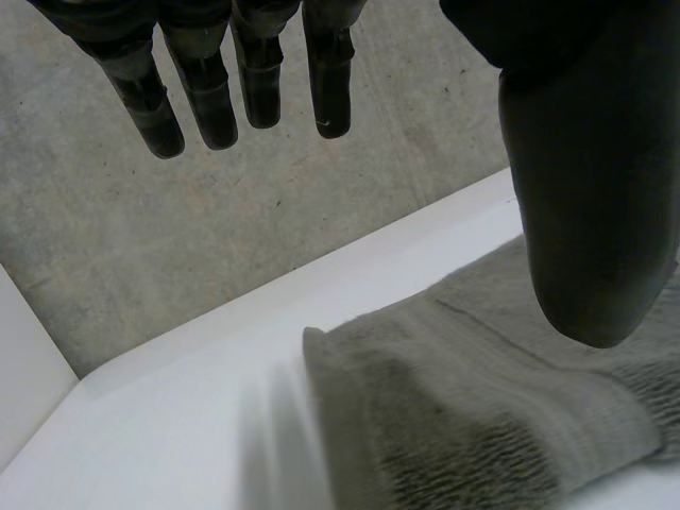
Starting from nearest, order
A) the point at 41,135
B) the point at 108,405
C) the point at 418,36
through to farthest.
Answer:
the point at 108,405
the point at 41,135
the point at 418,36

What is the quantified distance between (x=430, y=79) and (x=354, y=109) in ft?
0.428

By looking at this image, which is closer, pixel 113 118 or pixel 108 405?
pixel 108 405

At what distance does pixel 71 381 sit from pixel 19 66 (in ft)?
1.328

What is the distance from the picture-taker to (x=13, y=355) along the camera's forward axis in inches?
18.88

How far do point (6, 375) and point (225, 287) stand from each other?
26.8 cm

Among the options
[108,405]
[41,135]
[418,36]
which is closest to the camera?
[108,405]

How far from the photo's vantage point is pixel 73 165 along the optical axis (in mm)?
541

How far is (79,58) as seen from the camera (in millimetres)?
523

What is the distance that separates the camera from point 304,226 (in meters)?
0.625

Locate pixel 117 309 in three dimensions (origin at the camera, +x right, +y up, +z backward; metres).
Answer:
(-0.315, -0.072, -0.583)

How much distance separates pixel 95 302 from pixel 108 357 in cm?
8.3

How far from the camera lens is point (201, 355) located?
0.476 m

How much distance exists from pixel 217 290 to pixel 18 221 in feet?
0.874

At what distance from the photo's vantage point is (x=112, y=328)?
586 mm

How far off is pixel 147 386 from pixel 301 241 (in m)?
0.284

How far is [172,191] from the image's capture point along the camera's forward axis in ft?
1.883

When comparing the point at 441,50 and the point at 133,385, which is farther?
the point at 441,50

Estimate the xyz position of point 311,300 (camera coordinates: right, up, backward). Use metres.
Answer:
(-0.036, -0.051, -0.509)

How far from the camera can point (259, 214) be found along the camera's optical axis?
60.6cm

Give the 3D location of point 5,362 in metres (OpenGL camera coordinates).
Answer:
(-0.376, -0.117, -0.464)

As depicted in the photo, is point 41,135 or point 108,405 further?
point 41,135

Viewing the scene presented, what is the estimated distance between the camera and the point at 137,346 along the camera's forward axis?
59.5 centimetres
